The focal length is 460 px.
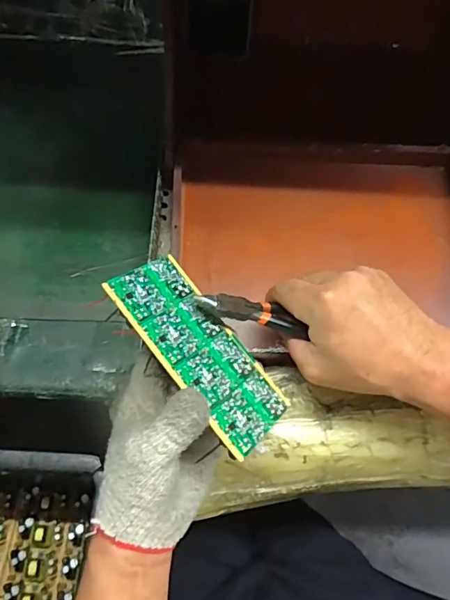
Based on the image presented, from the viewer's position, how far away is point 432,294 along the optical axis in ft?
1.591

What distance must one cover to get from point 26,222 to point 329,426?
387 mm

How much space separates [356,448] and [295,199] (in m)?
0.281

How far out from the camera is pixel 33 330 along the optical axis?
46.1cm

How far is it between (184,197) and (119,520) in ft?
1.075

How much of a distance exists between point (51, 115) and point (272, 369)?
1.437 ft

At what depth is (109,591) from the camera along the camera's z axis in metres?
0.307

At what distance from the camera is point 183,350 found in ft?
1.073

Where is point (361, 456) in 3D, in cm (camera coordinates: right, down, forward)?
(11.6, 13.2, 38.8)

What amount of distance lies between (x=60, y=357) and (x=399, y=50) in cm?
50.7

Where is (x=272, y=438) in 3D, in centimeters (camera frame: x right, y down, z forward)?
(4.0, 11.8, 38.9)

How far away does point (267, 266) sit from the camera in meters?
0.483

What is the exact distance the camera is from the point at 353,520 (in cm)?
115.8

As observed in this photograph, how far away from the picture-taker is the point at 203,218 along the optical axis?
0.502m

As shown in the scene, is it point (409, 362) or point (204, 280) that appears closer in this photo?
point (409, 362)

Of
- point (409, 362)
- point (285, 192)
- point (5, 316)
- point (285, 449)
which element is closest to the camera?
point (409, 362)

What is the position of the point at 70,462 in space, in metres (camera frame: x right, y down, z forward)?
(-0.153, 0.161, 0.455)

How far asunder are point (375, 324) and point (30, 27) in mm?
664

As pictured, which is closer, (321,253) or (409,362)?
(409,362)

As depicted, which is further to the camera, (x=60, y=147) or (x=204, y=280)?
(x=60, y=147)

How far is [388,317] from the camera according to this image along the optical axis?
0.323 metres

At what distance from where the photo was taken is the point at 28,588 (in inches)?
23.61

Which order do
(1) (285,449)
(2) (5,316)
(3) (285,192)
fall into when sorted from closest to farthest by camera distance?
(1) (285,449) < (2) (5,316) < (3) (285,192)
